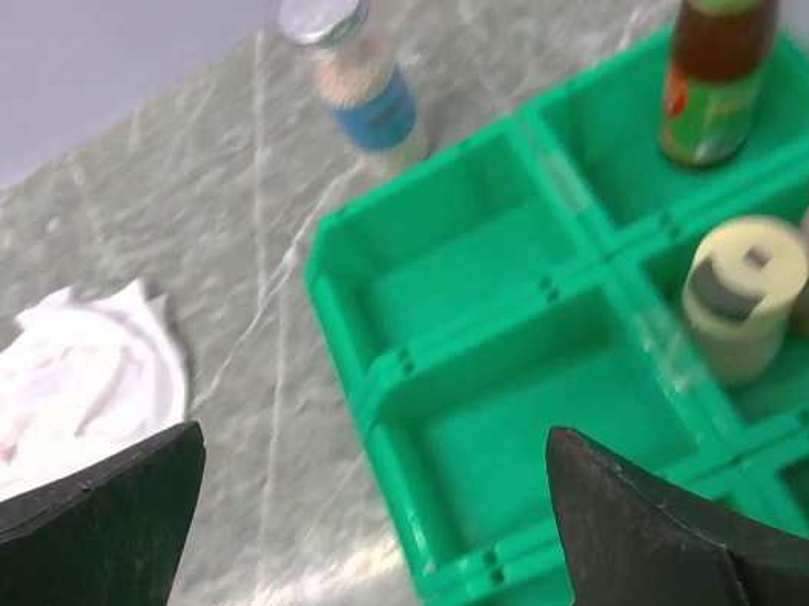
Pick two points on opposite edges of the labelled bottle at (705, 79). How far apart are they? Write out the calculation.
Actual size ≈ 4.9 cm
Endpoints: (668, 74), (759, 87)
Size in pixels = √((759 − 668)² + (87 − 74)²) = 92 px
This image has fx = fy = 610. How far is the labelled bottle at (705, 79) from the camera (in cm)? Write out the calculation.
Distance = focal length × actual size ÷ size in pixels = 610 × 4.9 ÷ 92 = 32.5 cm
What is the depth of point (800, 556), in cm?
7.0
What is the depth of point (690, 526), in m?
0.08
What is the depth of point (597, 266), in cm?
32.4
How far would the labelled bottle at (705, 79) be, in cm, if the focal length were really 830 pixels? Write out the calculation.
Distance = focal length × actual size ÷ size in pixels = 830 × 4.9 ÷ 92 = 44.2 cm
